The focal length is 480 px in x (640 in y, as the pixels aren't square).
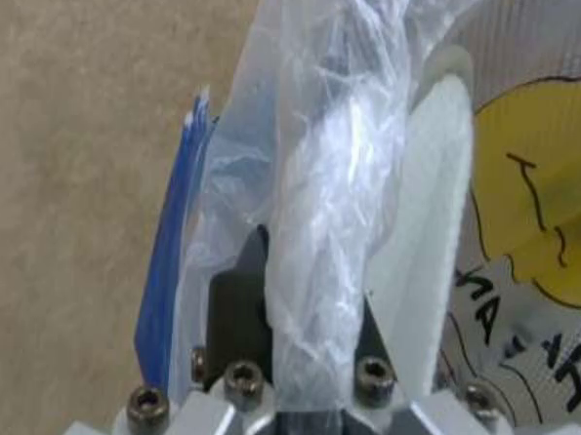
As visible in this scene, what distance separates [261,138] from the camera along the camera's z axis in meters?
0.156

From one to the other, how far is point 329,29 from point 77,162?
1.278 ft

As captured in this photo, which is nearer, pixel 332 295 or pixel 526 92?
pixel 332 295

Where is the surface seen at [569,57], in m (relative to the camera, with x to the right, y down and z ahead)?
(0.110, -0.047, 0.207)

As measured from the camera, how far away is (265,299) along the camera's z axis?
0.118 meters

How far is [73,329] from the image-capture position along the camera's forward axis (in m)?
0.386

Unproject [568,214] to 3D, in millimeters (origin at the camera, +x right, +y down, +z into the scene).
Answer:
(122, 0, 226)

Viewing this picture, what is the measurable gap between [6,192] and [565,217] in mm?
417

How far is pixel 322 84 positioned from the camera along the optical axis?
0.111 meters

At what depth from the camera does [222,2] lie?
0.578 meters

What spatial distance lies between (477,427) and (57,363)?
0.371 meters

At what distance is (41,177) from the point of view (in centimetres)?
42.3

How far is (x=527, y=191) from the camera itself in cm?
23.4

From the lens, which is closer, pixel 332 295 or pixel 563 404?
pixel 332 295

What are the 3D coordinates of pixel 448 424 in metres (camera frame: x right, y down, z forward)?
(0.027, 0.027, 0.085)

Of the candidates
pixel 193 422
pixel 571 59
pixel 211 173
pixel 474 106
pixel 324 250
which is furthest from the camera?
pixel 474 106

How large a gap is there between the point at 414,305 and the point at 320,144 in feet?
0.264

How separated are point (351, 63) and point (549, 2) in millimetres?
127

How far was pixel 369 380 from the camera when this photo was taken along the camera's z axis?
0.101 metres

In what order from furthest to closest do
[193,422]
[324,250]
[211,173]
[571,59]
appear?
[571,59], [211,173], [324,250], [193,422]

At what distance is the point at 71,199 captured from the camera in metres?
0.426

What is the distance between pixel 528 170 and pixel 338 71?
153mm

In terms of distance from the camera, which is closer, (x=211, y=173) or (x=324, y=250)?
(x=324, y=250)
